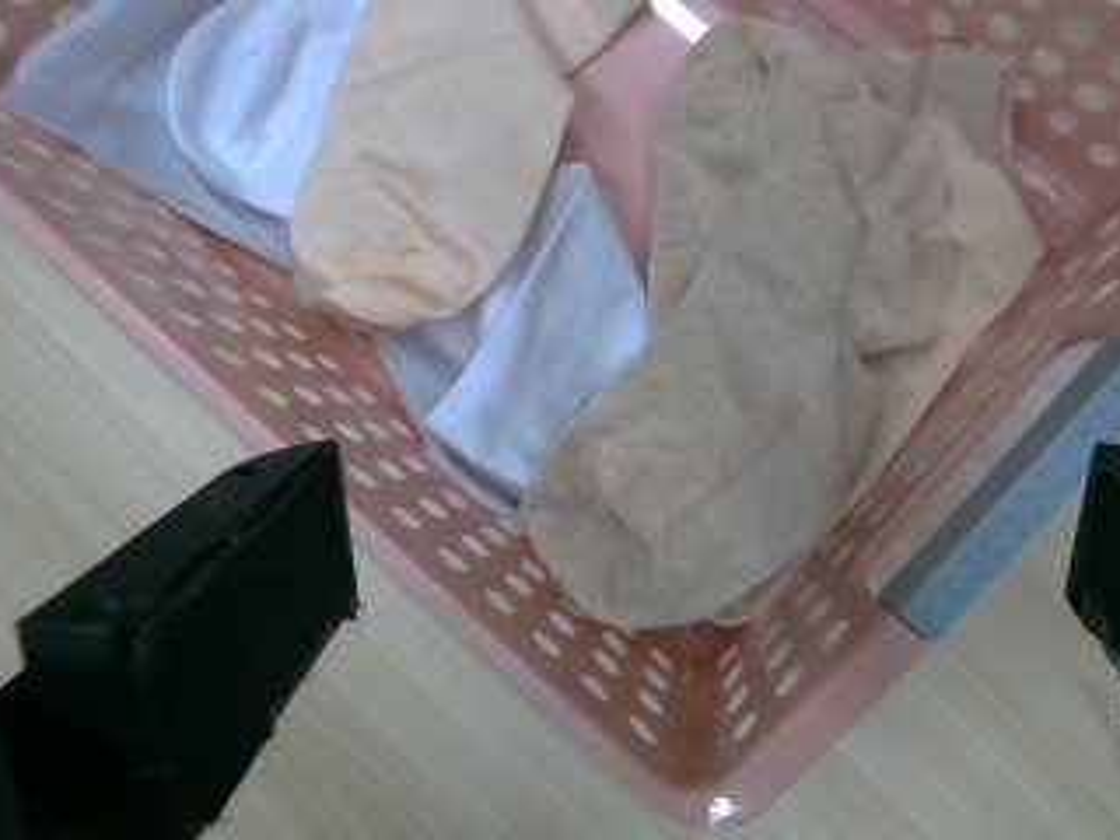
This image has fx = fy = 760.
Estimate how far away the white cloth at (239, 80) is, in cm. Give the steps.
Real span ≈ 4.7 cm
Edges: (176, 59), (322, 109)
Apparent span = √((322 − 176)² + (109 − 59)²) = 154 px
Depth = focal length × real span / apparent span = 760 × 4.7 / 154 = 23.2 cm
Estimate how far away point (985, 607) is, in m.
0.239
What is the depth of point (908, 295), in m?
0.229
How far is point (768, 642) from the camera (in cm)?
20.2
